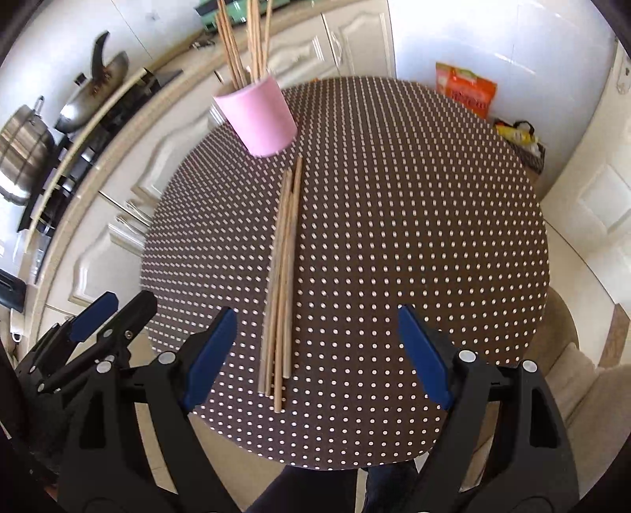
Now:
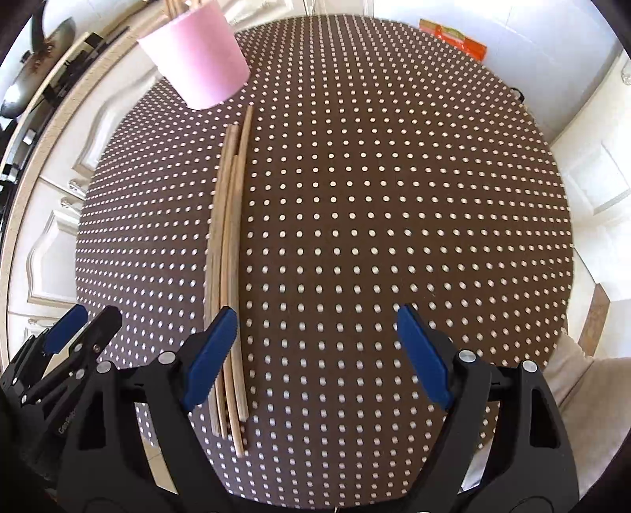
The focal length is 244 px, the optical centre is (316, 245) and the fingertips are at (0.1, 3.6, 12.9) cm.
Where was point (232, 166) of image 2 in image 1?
[289, 201]
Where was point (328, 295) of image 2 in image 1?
[363, 296]
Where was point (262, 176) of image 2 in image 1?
[310, 207]
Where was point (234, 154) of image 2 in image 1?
[290, 192]
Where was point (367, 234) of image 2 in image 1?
[391, 256]
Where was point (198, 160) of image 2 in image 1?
[261, 193]
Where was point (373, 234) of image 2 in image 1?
[396, 256]
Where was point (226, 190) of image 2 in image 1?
[285, 216]
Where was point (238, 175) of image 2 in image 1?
[294, 207]
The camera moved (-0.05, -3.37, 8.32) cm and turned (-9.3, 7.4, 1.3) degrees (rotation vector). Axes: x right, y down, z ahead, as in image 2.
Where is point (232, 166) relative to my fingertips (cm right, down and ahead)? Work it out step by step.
Match in image 1: (289, 201)
Lens distortion: too large to triangulate
Estimated depth ≈ 19.3 cm
Right of the camera ≈ -7.3 cm
Down from the camera ≈ -6.8 cm
From the fingertips = (right, down, depth) − fingertips = (-7.3, -6.8, 19.3) − (0.1, 3.6, 12.9) = (-7.4, -10.4, 6.4) cm
Between the fingers? no
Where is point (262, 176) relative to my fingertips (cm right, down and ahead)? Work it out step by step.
Match in image 1: (310, 207)
Lens distortion: too large to triangulate
Estimated depth ≈ 19.6 cm
Right of the camera ≈ -4.6 cm
Down from the camera ≈ -5.8 cm
From the fingertips = (right, down, depth) − fingertips = (-4.6, -5.8, 19.6) − (0.1, 3.6, 12.9) = (-4.7, -9.4, 6.7) cm
Between the fingers? no
